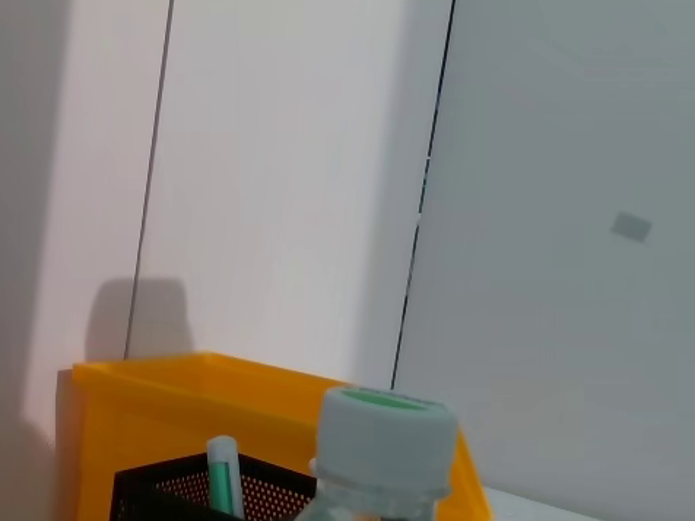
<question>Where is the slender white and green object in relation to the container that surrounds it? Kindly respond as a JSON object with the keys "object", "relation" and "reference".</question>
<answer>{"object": "slender white and green object", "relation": "in", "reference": "black mesh container"}</answer>
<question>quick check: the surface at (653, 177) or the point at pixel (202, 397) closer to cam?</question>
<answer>the point at pixel (202, 397)</answer>
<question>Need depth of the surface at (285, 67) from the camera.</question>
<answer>approximately 66.7 centimetres</answer>
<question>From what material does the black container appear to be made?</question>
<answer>It appears to be made of a perforated mesh, possibly metal or plastic.</answer>
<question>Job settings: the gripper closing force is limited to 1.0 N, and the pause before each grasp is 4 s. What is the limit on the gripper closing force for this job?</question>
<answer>The gripper closing force is limited to 1.0 N.</answer>
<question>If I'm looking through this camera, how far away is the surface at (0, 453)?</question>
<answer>approximately 47.6 centimetres</answer>
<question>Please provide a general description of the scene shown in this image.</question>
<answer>The image shows several objects in front of pale panels separated by dark seams. A clear bottle with a white cap stands in the foreground, near an orange-yellow bin and a black mesh container holding a slender white and green object. Soft shadows fall across the panels on the left.</answer>
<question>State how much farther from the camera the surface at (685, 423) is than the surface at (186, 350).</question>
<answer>approximately 19.9 centimetres</answer>
